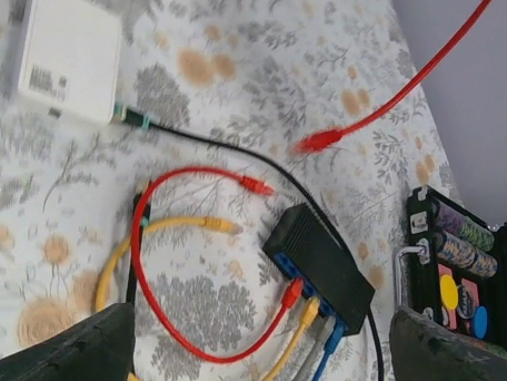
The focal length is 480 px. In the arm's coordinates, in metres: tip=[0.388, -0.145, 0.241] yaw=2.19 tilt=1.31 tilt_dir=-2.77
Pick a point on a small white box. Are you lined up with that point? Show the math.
Small white box: at (70, 37)
Where the gripper would land if lowered straight down: (23, 369)
Offset right in the image ~ -0.015 m (measured parallel to the ground, though from here the point appears right of the landing spot)
Offset up in the image ~ 0.244 m
Image right, in the arm's axes = (cos(yaw), sin(yaw)) = (cos(2.19), sin(2.19)) = (-0.580, 0.814)
Image up, in the arm's axes = (-sin(yaw), cos(yaw)) = (-0.814, -0.580)
Move = offset right * image right + offset up * image up = -0.015 * (-0.580, 0.814) + 0.244 * (-0.814, -0.580) = (-0.190, -0.154) m
New position = tip + move = (0.388, -0.145) + (-0.190, -0.154) = (0.198, -0.299) m
Distance to move = sqrt((-0.190)**2 + (-0.154)**2) = 0.245 m
Lined up (within 0.02 m)? 0.245 >= 0.02, so no
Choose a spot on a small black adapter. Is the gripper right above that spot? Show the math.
Small black adapter: at (302, 250)
Where the gripper would land if lowered straight down: (23, 369)
Offset right in the image ~ 0.236 m
Offset up in the image ~ 0.134 m
Image right, in the arm's axes = (cos(yaw), sin(yaw)) = (cos(2.19), sin(2.19)) = (-0.580, 0.814)
Image up, in the arm's axes = (-sin(yaw), cos(yaw)) = (-0.814, -0.580)
Move = offset right * image right + offset up * image up = 0.236 * (-0.580, 0.814) + 0.134 * (-0.814, -0.580) = (-0.246, 0.114) m
New position = tip + move = (0.388, -0.145) + (-0.246, 0.114) = (0.142, -0.031) m
Distance to move = sqrt((-0.246)**2 + 0.114**2) = 0.271 m
Lined up (within 0.02 m)? 0.271 >= 0.02, so no
